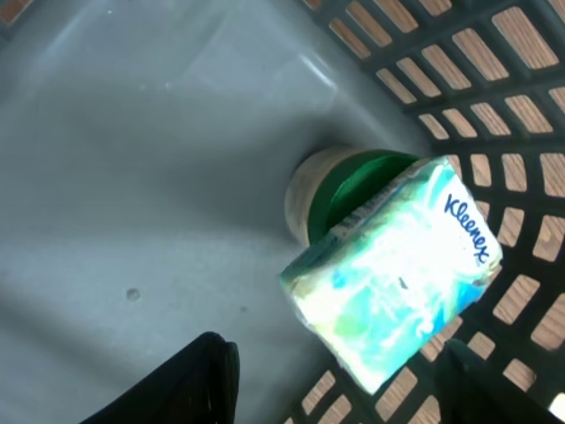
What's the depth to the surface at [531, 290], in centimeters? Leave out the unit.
17.0
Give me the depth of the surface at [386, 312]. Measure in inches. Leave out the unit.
5.5
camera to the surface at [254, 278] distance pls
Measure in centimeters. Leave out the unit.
25.0
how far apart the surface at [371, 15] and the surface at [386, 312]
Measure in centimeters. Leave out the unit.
13.0
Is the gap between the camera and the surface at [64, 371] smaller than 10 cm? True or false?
False
